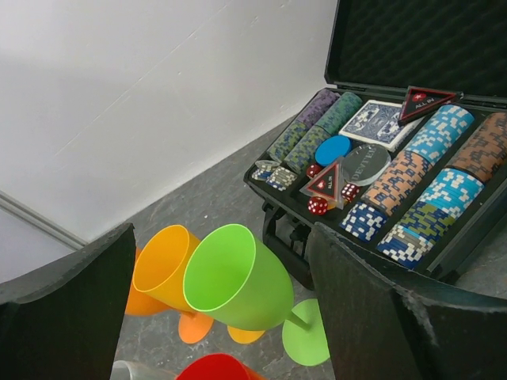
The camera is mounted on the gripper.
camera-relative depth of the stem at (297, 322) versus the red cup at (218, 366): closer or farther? Farther
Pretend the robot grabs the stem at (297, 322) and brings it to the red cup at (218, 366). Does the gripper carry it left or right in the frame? Left
